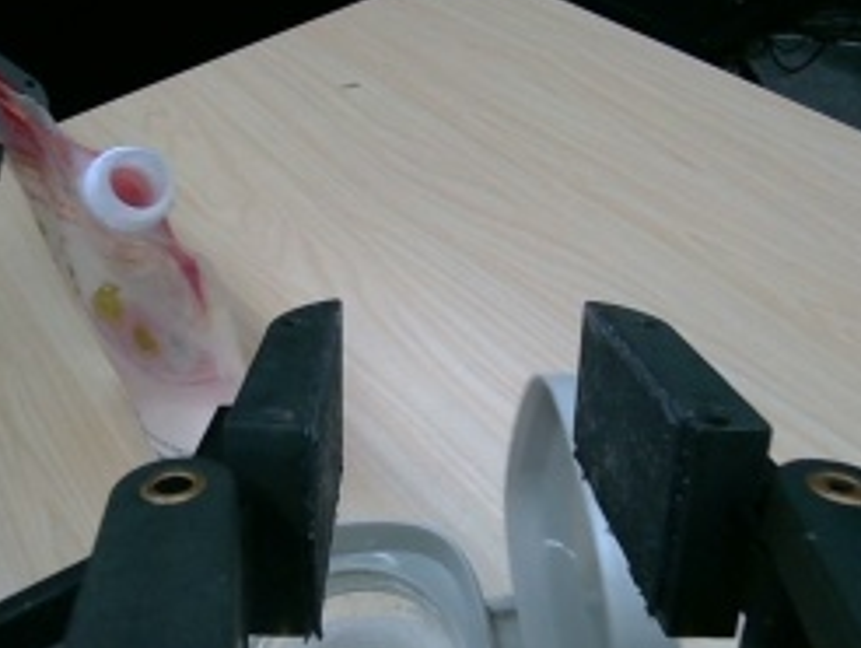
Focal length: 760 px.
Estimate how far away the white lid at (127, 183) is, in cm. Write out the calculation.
True size ≈ 2.3 cm
Endpoints: (127, 148), (127, 232)
Size in the image = 232 - 148 = 84 px
Distance = focal length × true size / size in the image = 760 × 2.3 / 84 = 20.8 cm
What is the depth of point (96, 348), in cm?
40.6
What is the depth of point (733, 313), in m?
0.399
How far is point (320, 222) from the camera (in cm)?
46.5
